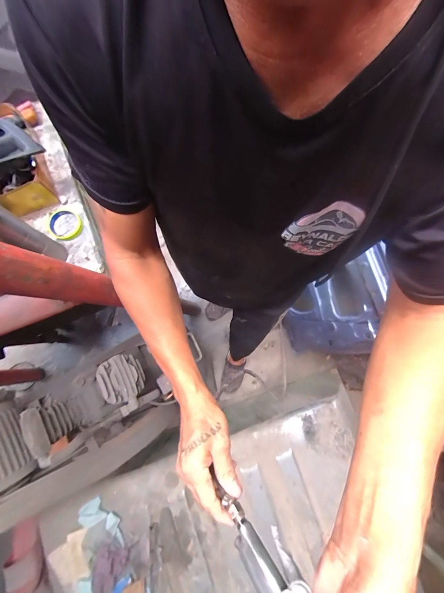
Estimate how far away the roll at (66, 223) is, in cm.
70.6
